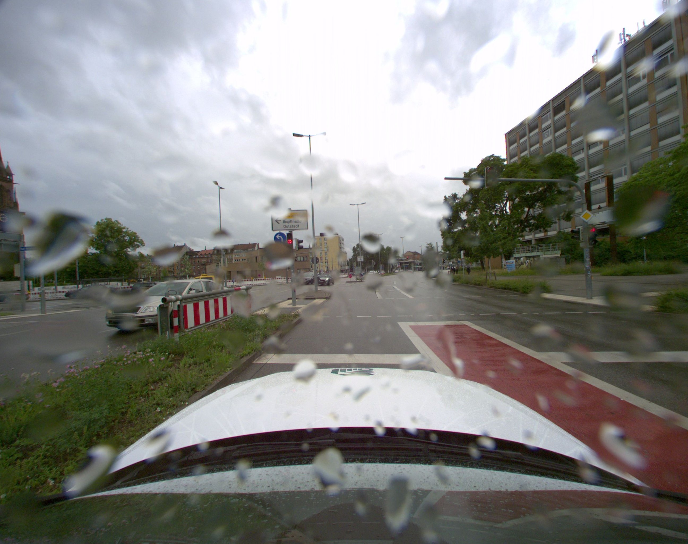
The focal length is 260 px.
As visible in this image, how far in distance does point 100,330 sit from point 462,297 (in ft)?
48.7

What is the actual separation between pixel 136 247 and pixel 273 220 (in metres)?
90.7

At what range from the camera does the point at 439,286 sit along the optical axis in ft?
79.2

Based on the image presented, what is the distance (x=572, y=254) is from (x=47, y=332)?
5055 cm

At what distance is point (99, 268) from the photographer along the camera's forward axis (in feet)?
235

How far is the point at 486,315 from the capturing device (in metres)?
8.50

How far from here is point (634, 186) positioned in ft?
41.2

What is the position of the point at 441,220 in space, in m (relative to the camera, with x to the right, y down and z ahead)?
(18.90, -10.11, 52.80)

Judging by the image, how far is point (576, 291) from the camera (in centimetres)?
1355

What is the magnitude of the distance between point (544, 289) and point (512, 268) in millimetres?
20135

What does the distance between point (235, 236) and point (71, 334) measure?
238 inches

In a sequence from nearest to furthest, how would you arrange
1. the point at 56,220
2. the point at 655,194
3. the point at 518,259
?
the point at 655,194 < the point at 518,259 < the point at 56,220

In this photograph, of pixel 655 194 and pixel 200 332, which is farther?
pixel 655 194

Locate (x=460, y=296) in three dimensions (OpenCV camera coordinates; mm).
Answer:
(6222, 1456, 14382)

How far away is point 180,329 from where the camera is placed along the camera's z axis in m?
5.16

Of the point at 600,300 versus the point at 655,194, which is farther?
the point at 655,194

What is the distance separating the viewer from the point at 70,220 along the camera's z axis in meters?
69.9

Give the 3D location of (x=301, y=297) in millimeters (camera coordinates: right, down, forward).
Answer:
(-2838, 1589, 15441)

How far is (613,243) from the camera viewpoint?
94.3 ft

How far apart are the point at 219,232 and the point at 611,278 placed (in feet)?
120

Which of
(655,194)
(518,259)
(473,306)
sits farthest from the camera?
(518,259)

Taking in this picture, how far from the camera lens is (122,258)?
246 feet
